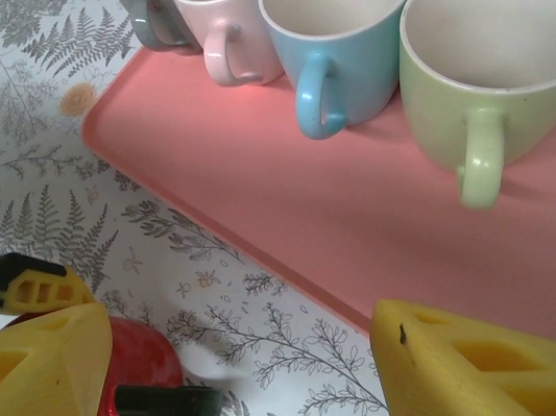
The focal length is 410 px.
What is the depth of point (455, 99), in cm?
17.4
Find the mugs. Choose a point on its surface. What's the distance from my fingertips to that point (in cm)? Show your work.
Where the fingertips would meet: pixel (240, 320), depth ≈ 9.3 cm
Mugs: pixel (337, 9), depth ≈ 26.1 cm
Ahead = object depth - fingertip depth = 26.1 - 9.3 = 16.8 cm
Right of the fingertips ≈ 6.4 cm
Down from the fingertips ≈ -13.6 cm
Total distance = √(ahead² + right² + down²) = √(16.8² + 6.4² + (-13.6)²) = 22.5 cm
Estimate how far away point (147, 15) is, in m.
0.283
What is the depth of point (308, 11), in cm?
25.5
